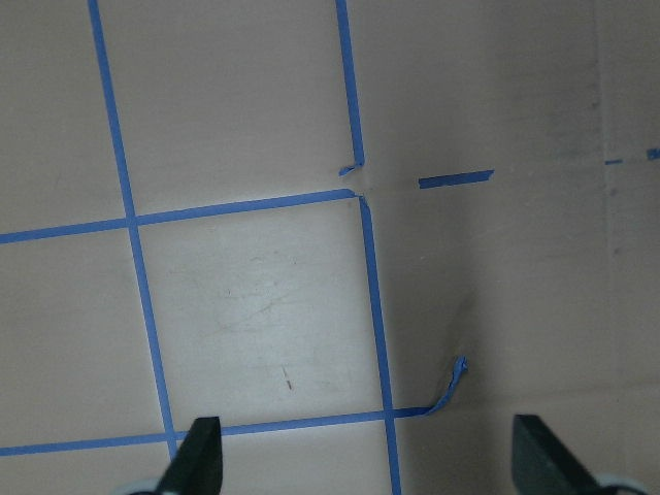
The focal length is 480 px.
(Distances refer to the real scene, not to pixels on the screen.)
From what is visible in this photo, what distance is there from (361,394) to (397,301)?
0.360ft

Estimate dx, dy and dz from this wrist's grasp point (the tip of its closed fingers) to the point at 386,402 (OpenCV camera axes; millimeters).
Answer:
(44, 110, 354)

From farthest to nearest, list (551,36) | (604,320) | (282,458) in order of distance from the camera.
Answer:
(282,458)
(604,320)
(551,36)

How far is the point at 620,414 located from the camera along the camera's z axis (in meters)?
0.506

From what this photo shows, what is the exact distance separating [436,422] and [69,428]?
40.9cm

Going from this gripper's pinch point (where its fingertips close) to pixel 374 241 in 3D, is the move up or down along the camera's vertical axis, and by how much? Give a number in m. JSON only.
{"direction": "up", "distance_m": 0.064}

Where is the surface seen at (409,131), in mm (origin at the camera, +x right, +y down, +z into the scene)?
(75, -115, 475)

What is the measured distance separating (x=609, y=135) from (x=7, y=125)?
1.995ft

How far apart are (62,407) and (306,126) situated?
0.412m

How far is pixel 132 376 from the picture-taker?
0.523 meters

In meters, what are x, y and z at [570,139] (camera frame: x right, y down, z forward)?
(0.233, -0.106, 0.469)

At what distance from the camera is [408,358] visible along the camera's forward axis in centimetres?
50.7

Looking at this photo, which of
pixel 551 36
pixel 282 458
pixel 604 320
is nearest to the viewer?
pixel 551 36

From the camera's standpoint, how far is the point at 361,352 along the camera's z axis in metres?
0.508

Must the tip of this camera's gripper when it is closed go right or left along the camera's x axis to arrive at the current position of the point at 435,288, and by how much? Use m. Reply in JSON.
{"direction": "right", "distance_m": 0.093}

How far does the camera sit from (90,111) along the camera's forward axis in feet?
1.589

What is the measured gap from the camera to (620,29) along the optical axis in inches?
17.84

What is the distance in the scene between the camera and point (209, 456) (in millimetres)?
131

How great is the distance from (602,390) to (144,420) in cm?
49.7

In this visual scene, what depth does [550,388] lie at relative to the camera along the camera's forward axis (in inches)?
19.90

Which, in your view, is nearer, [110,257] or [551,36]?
[551,36]

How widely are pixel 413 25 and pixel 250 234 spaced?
0.262m

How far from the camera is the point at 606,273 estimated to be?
1.594 ft

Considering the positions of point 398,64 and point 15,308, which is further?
point 15,308

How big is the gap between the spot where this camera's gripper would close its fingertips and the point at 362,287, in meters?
0.339

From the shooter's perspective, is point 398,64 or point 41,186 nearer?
point 398,64

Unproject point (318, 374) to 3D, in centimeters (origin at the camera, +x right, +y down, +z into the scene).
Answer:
(-1.8, 13.8, 51.4)
